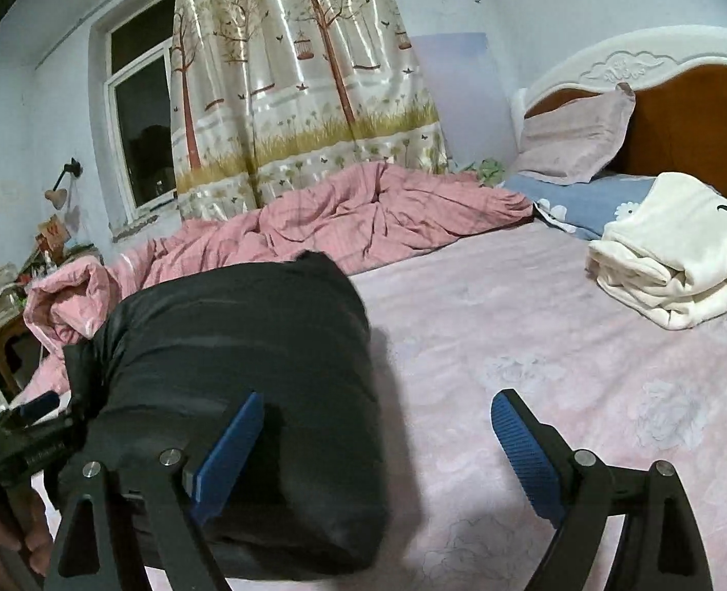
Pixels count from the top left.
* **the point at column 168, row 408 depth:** 0.11 m
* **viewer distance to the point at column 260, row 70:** 1.04 m
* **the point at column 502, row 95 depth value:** 1.18 m
